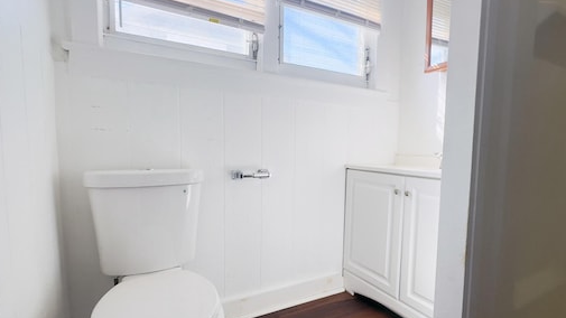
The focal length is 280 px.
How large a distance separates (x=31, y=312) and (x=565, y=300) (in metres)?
1.65

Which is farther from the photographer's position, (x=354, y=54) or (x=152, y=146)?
(x=354, y=54)

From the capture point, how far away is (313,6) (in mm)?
1625

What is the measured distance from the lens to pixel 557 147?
2.40ft

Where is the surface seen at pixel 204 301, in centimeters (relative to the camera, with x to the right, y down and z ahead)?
(-24, 44, 85)

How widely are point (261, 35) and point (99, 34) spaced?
2.43 ft

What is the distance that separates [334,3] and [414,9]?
0.57 meters

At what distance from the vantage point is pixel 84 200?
3.89ft

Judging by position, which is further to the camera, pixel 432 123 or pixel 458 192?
pixel 432 123

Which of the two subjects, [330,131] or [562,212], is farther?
[330,131]

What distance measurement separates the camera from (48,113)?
1062 mm

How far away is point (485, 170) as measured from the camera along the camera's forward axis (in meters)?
0.54

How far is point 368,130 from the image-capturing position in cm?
180

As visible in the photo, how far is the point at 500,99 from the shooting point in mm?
538

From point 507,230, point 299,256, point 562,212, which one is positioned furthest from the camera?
point 299,256

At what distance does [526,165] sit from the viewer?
608 mm

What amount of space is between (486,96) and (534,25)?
0.21 m

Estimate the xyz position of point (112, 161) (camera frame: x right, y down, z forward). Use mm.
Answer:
(-708, 15, 1219)

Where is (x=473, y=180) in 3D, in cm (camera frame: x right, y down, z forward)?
(39, 4, 55)

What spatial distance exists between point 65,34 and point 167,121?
19.0 inches

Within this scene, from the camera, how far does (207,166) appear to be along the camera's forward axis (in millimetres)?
1384

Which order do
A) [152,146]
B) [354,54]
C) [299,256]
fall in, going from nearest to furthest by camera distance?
[152,146] < [299,256] < [354,54]

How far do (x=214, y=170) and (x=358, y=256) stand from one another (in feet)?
3.12
